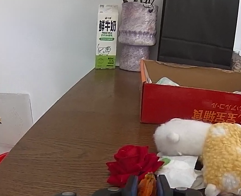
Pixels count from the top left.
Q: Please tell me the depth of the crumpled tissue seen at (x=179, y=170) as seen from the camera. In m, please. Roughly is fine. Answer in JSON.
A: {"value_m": 0.20}
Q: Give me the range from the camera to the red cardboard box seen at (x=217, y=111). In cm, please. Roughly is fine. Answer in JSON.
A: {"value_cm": 34}
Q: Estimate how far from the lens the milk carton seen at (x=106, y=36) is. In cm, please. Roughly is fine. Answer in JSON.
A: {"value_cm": 72}
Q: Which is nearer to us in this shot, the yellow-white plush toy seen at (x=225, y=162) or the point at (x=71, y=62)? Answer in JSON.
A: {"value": "yellow-white plush toy seen at (x=225, y=162)"}
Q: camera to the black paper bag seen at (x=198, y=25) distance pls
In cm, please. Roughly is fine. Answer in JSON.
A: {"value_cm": 65}
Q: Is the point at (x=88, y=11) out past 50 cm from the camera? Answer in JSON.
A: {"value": true}
